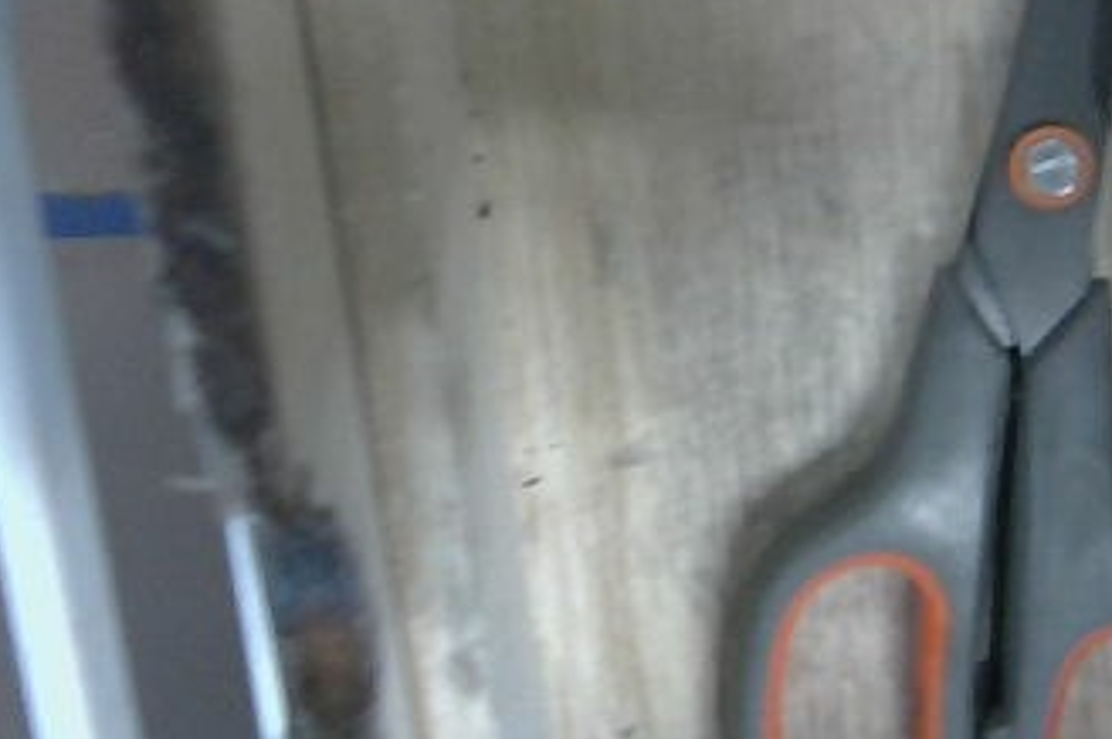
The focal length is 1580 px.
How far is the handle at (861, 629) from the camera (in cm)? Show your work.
Physical span ≈ 3.3 cm
Edges: (730, 621), (977, 636)
Apparent span = √((977 - 730)² + (636 - 621)²) = 247 px
Depth = focal length × physical span / apparent span = 1580 × 3.3 / 247 = 21.1 cm
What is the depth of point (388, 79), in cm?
17.3
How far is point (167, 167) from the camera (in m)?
0.143
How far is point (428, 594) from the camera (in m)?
0.184
